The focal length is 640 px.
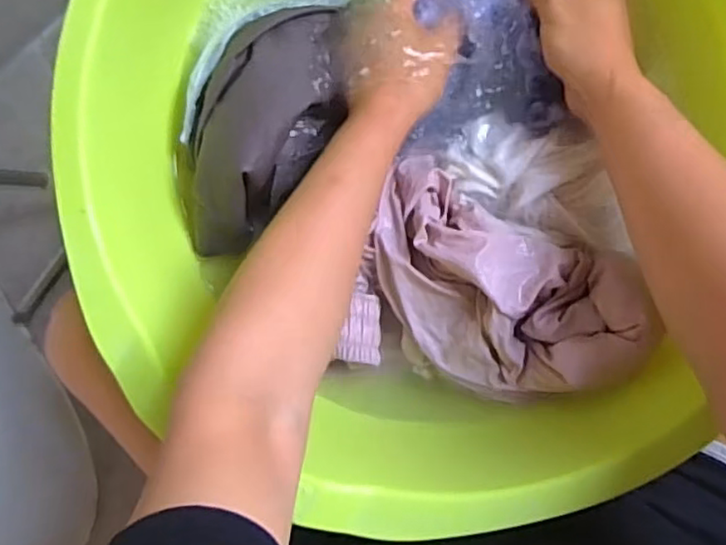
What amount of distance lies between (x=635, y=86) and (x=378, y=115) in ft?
0.498

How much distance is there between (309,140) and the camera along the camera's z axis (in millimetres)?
449

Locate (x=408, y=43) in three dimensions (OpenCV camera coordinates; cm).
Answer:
(3.0, -14.9, 41.7)

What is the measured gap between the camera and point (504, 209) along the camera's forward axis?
445mm

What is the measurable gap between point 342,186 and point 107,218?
0.146 meters

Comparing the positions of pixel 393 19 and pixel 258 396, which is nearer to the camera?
pixel 258 396

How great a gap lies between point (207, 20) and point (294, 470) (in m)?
0.315

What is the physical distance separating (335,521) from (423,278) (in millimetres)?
162

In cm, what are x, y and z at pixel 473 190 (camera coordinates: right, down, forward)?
(7.8, -5.7, 44.6)

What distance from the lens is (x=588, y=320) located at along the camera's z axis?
1.341ft

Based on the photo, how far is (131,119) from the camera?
0.421m

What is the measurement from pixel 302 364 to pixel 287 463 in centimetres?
5.2

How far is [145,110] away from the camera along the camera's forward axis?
17.03 inches

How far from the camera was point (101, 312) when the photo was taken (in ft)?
1.258

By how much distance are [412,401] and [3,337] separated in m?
0.685

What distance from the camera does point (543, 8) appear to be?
1.358 feet

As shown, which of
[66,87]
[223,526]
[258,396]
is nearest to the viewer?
[223,526]

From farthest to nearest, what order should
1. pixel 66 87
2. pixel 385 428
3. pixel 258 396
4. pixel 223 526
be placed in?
pixel 385 428, pixel 66 87, pixel 258 396, pixel 223 526

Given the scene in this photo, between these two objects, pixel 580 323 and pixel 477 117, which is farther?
pixel 477 117

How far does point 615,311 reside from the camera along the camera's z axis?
40.1cm

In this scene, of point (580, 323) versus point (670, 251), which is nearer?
point (670, 251)

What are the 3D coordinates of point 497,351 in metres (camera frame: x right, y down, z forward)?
(0.090, 0.053, 0.428)

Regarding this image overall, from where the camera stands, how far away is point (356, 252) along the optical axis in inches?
15.49
